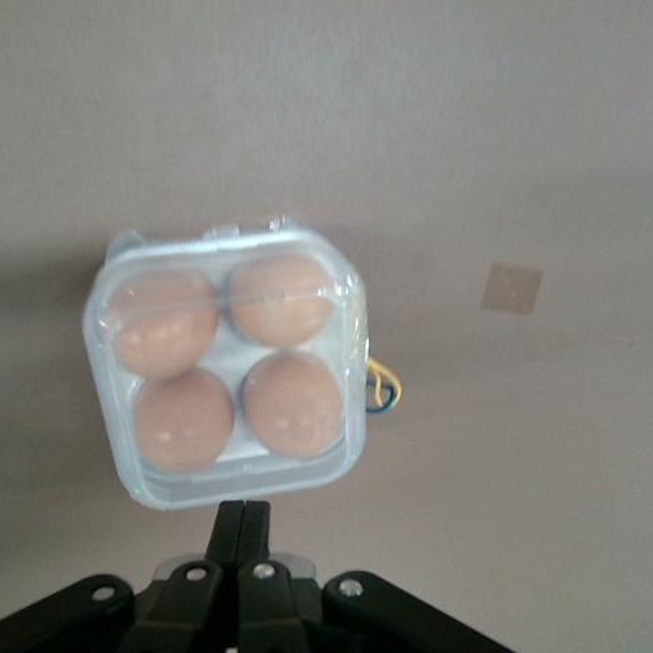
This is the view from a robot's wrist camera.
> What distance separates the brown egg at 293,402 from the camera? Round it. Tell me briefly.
Around 21 centimeters.
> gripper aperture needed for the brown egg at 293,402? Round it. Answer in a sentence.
I'd put it at 4 centimeters.
